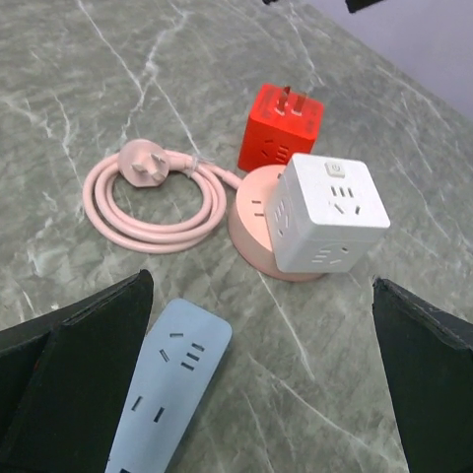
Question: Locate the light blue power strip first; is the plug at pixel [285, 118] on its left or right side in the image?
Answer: right

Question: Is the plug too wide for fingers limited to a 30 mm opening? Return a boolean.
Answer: true

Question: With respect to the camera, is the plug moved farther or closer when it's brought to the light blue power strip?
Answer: closer

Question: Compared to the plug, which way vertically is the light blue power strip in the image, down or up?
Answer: down

